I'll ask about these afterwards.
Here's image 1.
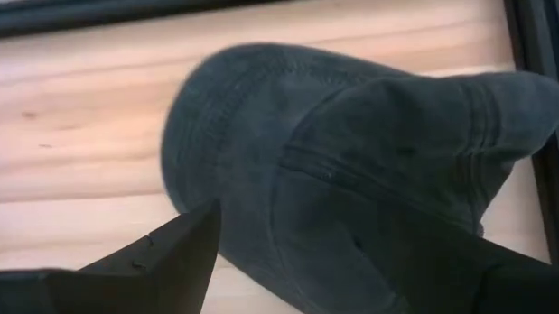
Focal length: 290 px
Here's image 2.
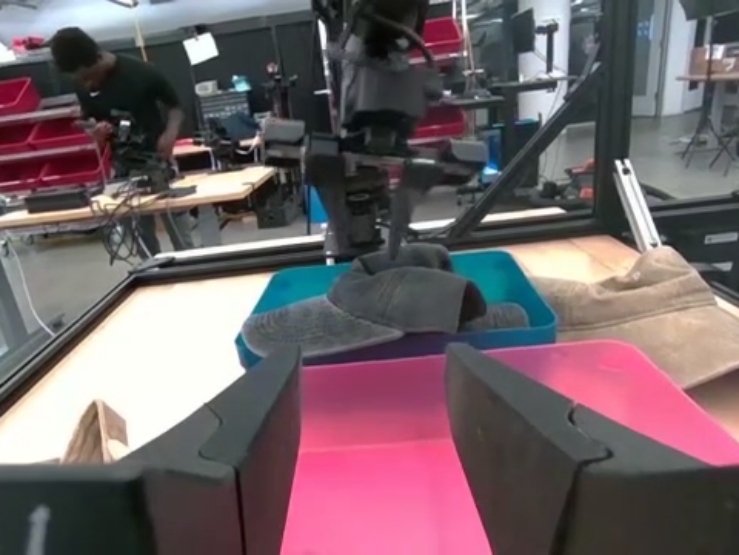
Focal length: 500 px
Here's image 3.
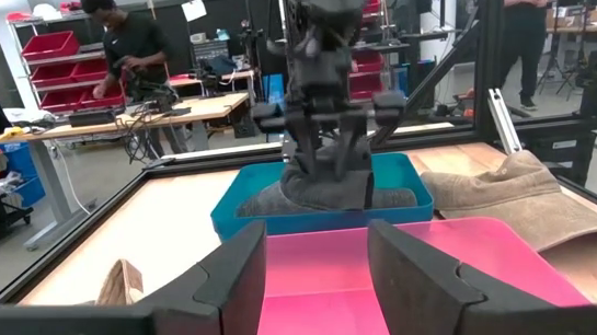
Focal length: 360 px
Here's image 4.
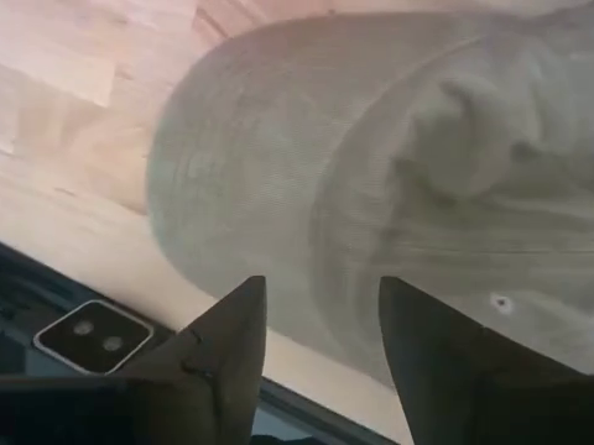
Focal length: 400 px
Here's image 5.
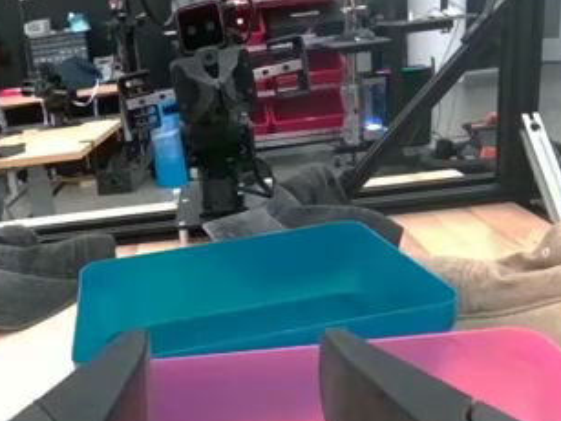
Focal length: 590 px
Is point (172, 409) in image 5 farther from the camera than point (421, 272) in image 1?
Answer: yep
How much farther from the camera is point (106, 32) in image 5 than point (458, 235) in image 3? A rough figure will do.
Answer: 445 centimeters
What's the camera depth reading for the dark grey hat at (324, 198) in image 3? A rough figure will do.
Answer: 42 centimeters
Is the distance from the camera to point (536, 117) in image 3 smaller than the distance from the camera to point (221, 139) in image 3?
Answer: yep
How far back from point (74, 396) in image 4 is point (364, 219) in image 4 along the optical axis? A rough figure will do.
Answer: 9 centimeters
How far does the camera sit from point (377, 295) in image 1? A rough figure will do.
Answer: 16 centimeters
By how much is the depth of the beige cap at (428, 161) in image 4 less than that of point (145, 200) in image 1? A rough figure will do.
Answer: 8 centimeters
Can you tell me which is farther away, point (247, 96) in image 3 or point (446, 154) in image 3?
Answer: point (247, 96) in image 3
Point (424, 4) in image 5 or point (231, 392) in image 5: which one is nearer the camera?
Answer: point (231, 392) in image 5
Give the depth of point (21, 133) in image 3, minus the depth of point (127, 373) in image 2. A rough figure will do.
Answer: 166 centimeters
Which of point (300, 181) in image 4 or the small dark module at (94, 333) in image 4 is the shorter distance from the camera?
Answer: point (300, 181) in image 4
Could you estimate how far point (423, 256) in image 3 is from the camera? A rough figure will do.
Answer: 8 centimeters
